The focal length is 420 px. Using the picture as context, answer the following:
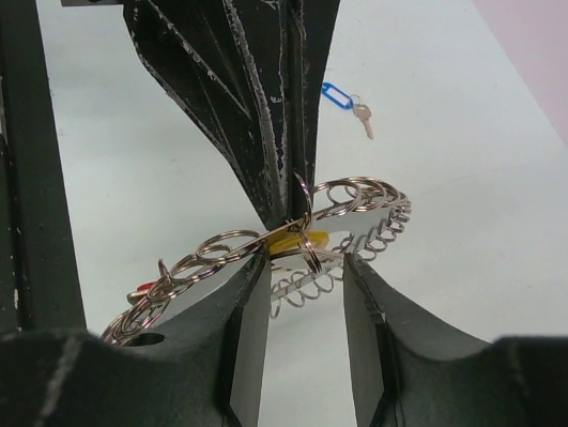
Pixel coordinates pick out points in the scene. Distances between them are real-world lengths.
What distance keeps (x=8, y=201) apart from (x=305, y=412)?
29.9cm

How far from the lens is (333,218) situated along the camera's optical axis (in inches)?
6.52

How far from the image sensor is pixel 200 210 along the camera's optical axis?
402 mm

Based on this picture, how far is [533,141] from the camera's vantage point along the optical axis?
62.0 cm

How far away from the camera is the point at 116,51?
456mm

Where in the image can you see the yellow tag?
[297,241]

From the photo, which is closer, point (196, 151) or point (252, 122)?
point (252, 122)

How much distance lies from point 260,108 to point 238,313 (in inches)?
2.34

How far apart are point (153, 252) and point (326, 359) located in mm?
180

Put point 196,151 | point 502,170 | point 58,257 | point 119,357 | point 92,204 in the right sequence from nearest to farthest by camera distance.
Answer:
1. point 119,357
2. point 58,257
3. point 92,204
4. point 196,151
5. point 502,170

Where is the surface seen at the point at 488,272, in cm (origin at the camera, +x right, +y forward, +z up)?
(24.1, 47.7, -6.9)

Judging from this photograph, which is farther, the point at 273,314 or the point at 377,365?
the point at 273,314

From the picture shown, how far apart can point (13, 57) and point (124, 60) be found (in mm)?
100

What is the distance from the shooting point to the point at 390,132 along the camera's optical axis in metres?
0.532

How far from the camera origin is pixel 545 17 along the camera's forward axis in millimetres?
643

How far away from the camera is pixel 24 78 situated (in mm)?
412

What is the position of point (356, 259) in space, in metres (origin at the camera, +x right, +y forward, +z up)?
(0.023, 0.131, -0.015)

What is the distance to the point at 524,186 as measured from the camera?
566mm

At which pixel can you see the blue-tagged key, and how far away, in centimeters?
(339, 95), 53.2 centimeters
